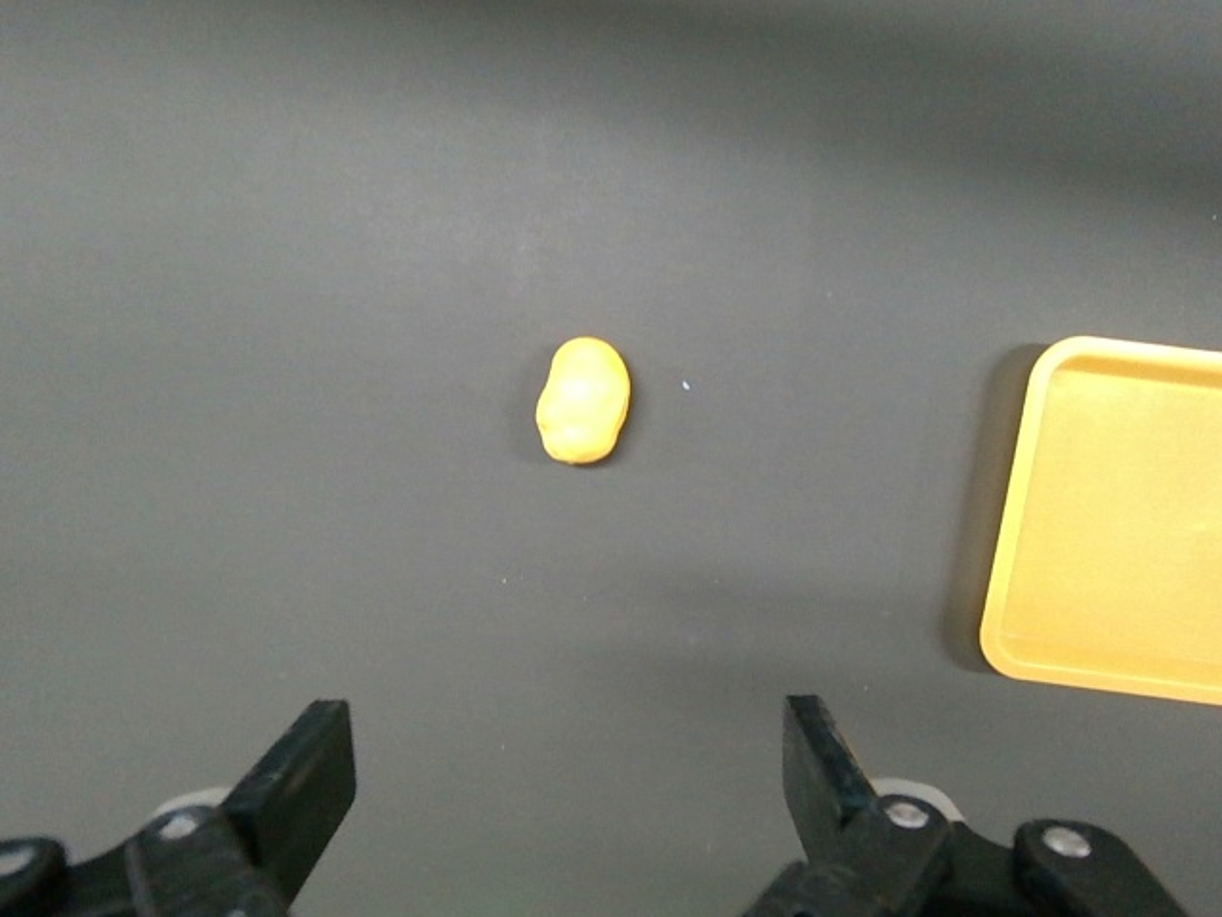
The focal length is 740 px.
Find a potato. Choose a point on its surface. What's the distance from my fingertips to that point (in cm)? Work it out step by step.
Where the fingertips would meet: pixel (570, 746), depth ≈ 16.4 cm
Potato: pixel (583, 402), depth ≈ 53.3 cm
Ahead = object depth − fingertip depth = 53.3 − 16.4 = 36.9 cm
Right of the fingertips ≈ -1.4 cm
Down from the fingertips ≈ -10.9 cm
Straight-line distance = √(ahead² + right² + down²) = √(36.9² + (-1.4)² + (-10.9)²) = 38.5 cm
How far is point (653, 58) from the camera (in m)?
0.549
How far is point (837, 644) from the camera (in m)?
0.600
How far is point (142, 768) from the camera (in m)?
0.640
